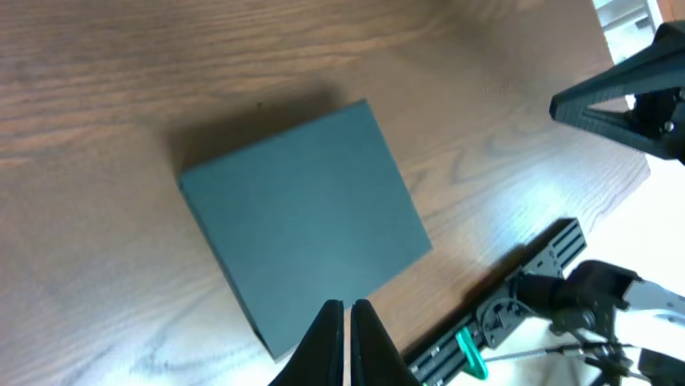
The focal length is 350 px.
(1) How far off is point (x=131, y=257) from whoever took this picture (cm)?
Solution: I'd say 33.5 cm.
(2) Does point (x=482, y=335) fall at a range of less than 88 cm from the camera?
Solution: Yes.
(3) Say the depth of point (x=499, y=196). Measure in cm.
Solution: Somewhere near 56.7 cm.
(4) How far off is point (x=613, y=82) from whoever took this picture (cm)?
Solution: That's 21.3 cm.
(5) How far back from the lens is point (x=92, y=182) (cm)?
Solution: The depth is 32.7 cm.
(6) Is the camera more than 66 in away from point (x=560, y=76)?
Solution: No.
